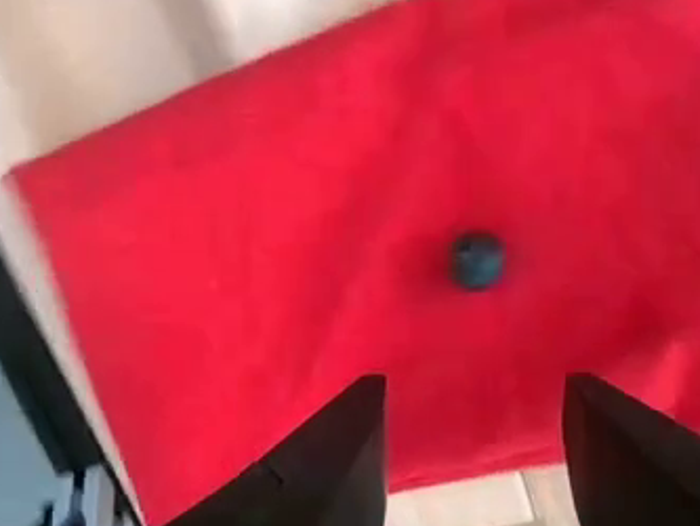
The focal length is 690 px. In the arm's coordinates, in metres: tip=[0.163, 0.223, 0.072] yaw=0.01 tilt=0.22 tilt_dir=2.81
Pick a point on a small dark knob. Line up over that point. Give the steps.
Small dark knob: at (478, 251)
Spot straight below the gripper: (515, 288)
Gap right in the picture ≈ -0.009 m
Gap up in the picture ≈ 0.010 m
Picture right, in the arm's axes = (cos(yaw), sin(yaw)) = (cos(0.01), sin(0.01)) = (1.000, 0.010)
Picture up, in the arm's axes = (-sin(yaw), cos(yaw)) = (-0.010, 1.000)
Move = gap right × picture right + gap up × picture up = -0.009 × (1.000, 0.010) + 0.010 × (-0.010, 1.000) = (-0.009, 0.010) m
New position = tip + move = (0.163, 0.223) + (-0.009, 0.010) = (0.154, 0.233) m
Length of the move = √((-0.009)² + 0.010²) = 0.013 m
Already lined up (within 0.02 m)? 0.013 < 0.02, so yes
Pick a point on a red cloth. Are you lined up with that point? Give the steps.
Red cloth: at (654, 102)
Spot straight below the gripper: (515, 288)
Gap right in the picture ≈ 0.029 m
Gap up in the picture ≈ 0.045 m
Picture right, in the arm's axes = (cos(yaw), sin(yaw)) = (cos(0.01), sin(0.01)) = (1.000, 0.010)
Picture up, in the arm's axes = (-sin(yaw), cos(yaw)) = (-0.010, 1.000)
Move = gap right × picture right + gap up × picture up = 0.029 × (1.000, 0.010) + 0.045 × (-0.010, 1.000) = (0.029, 0.045) m
New position = tip + move = (0.163, 0.223) + (0.029, 0.045) = (0.192, 0.268) m
Length of the move = √(0.029² + 0.045²) = 0.054 m
Lined up (within 0.02 m)? 0.054 ≥ 0.02, so no
